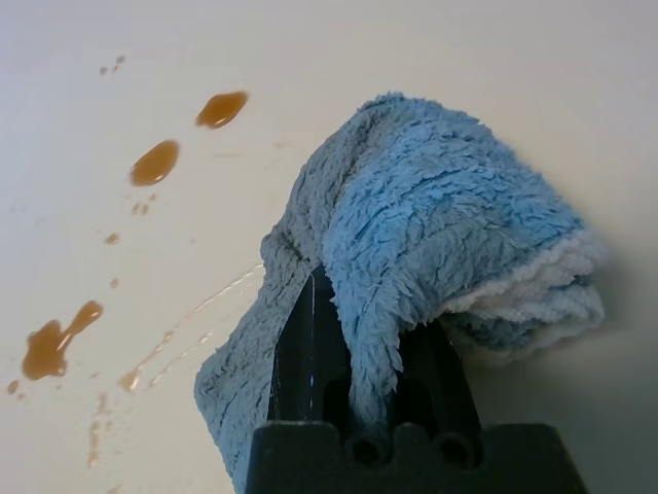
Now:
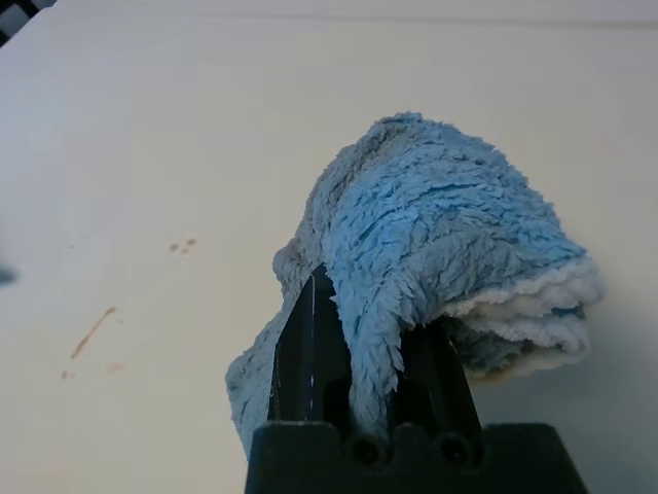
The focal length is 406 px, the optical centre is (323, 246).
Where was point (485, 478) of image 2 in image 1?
on the gripper
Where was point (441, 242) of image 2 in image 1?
moved
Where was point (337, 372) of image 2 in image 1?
on the gripper
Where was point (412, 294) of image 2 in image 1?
moved
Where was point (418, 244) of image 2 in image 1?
moved
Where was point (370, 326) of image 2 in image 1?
moved
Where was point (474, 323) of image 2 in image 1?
on the gripper
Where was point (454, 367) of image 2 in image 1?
on the gripper
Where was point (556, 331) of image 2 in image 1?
moved
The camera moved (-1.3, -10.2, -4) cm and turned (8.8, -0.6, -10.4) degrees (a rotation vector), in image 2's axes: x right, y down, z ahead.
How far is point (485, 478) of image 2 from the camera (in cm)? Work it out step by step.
Match in image 1: it moves with the camera, so can't triangulate
Depth ~ 5.6 cm
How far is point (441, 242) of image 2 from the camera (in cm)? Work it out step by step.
Match in image 1: it moved, so can't triangulate
Depth ~ 8.6 cm
